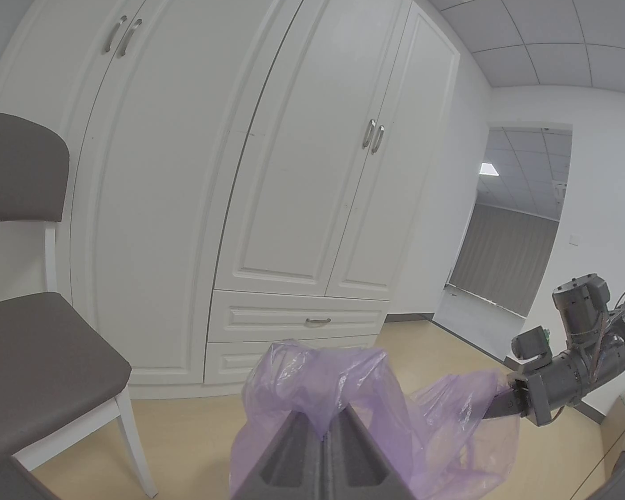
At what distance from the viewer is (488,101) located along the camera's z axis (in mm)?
2008

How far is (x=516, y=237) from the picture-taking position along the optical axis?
15.908ft

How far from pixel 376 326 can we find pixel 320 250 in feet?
1.736

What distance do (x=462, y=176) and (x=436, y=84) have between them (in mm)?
1534

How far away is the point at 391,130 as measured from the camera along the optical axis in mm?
796

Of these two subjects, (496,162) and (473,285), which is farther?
(473,285)

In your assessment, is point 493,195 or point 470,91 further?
point 493,195

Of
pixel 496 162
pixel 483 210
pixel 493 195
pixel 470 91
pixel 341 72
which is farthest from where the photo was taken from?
pixel 483 210

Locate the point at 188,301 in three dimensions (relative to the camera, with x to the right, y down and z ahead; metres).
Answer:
(-0.358, 0.139, 0.606)

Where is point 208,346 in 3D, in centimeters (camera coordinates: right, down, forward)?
(-33.8, 30.4, 66.5)

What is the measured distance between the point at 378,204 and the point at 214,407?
3.175ft

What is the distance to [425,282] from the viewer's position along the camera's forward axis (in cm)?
215.9

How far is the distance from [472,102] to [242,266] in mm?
2709

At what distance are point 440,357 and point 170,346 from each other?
5.923 ft

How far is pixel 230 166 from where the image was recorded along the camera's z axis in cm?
58.2

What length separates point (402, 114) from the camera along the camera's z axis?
0.801 metres

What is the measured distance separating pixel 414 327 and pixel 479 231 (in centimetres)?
541.2

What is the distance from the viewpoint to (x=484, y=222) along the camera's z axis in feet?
18.505

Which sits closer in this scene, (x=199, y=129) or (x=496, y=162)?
(x=199, y=129)

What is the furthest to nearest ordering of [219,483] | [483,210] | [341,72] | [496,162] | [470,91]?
[483,210], [496,162], [470,91], [341,72], [219,483]

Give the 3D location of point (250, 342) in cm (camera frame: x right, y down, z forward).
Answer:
(-21.6, 31.4, 73.8)

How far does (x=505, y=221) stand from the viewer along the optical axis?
5142 millimetres

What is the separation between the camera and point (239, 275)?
0.666 metres
